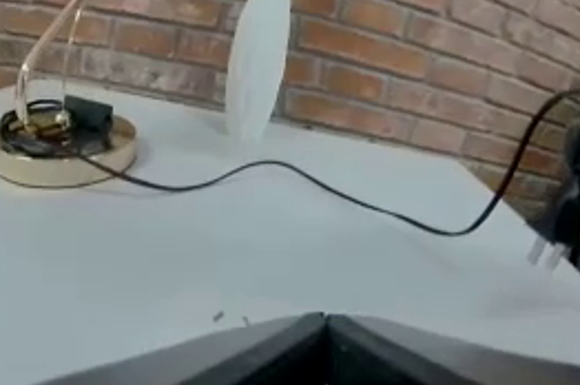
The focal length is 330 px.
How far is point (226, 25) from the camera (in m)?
0.516
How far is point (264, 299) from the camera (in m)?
0.204
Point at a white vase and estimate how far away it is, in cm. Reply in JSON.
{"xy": [264, 27], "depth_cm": 40.2}
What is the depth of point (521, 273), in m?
0.296
